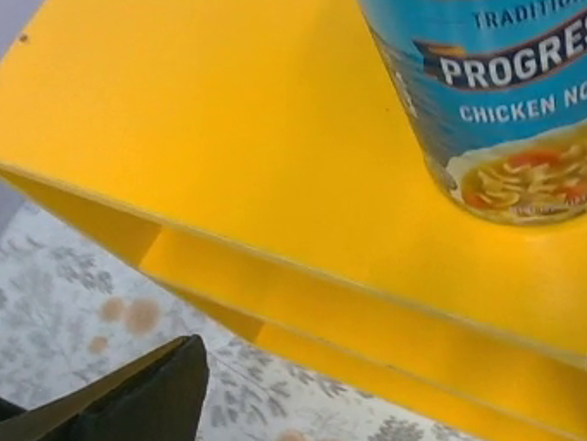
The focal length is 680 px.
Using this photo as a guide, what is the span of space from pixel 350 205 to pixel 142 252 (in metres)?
0.26

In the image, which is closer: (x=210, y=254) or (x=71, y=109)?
(x=71, y=109)

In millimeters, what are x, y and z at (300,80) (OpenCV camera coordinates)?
(4, -61, 302)

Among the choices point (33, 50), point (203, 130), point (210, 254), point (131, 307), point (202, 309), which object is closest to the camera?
point (203, 130)

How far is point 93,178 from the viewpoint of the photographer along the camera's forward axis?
323 millimetres

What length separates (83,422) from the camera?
3.90 inches

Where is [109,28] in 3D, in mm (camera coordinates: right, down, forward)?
(-92, -98, 369)

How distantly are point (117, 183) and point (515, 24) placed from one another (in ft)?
0.69

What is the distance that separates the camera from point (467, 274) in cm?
22.9

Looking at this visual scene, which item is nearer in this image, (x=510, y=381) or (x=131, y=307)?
(x=510, y=381)

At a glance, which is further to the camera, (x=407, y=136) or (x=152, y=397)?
(x=407, y=136)

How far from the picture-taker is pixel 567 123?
0.581 ft

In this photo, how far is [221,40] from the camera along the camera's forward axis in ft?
1.09

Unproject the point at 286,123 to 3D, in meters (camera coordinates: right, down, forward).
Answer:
(-0.002, -0.041, 0.294)

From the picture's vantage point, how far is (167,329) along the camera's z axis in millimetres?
699

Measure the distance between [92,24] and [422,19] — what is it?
264 millimetres

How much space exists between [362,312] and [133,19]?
20.4 cm

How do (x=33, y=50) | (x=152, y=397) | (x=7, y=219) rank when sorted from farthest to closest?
(x=7, y=219)
(x=33, y=50)
(x=152, y=397)

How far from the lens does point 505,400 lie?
0.35 m

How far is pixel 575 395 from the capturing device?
13.19 inches

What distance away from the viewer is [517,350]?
14.14 inches

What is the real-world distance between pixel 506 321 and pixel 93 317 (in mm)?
600

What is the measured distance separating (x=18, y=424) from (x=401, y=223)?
171 mm
